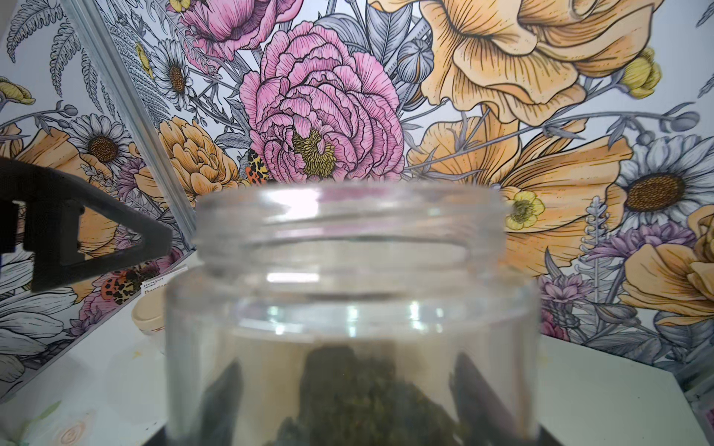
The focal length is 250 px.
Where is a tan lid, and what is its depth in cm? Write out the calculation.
Position in the image: (147, 313)
Edge pixels: (147, 330), (149, 291)
Apparent size = sqrt((149 - 147)^2 + (330 - 291)^2) = 39 px
True size: about 6.7 cm
Depth = focal length * true size / apparent size = 250 * 6.7 / 39 = 42.9 cm
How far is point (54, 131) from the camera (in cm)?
49.2
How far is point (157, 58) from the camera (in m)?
0.509
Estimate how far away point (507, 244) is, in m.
0.445
